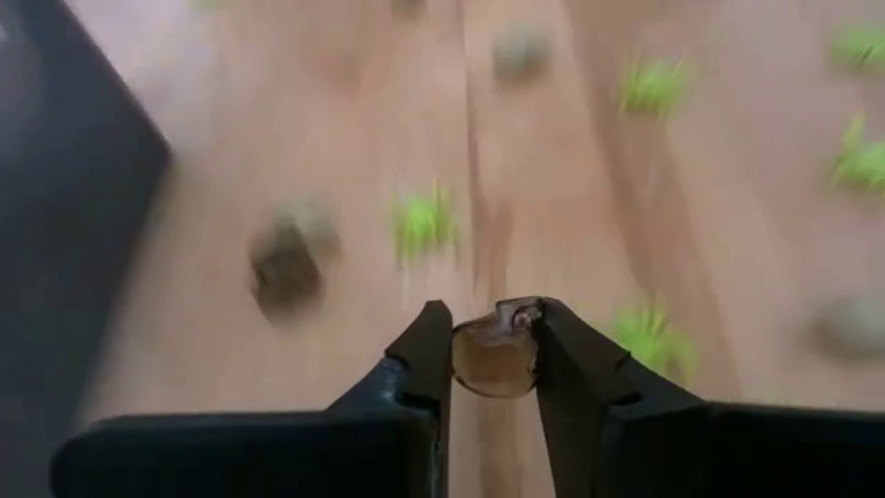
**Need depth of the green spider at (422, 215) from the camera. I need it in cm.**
Around 15.6 cm.

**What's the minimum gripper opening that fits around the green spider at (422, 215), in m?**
Around 0.021 m.

